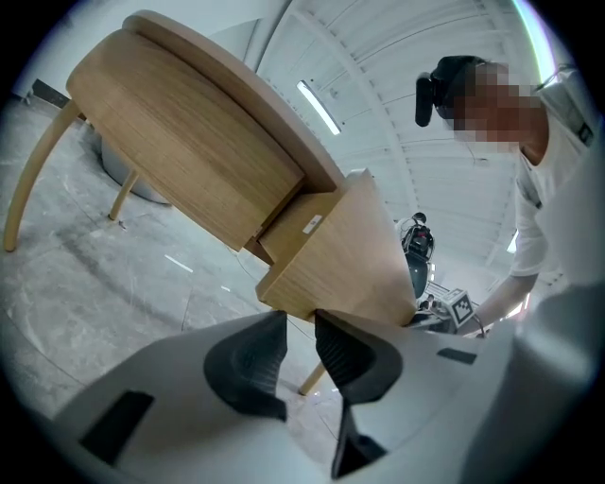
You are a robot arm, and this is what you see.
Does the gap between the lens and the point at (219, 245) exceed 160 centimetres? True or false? False
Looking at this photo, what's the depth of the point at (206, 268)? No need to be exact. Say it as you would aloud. Sixty-six centimetres
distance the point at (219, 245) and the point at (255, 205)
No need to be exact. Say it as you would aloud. One hundred twenty-one centimetres
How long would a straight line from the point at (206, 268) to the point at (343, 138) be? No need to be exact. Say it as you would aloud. Three hundred forty-seven centimetres
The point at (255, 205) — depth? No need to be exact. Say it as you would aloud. Fourteen centimetres
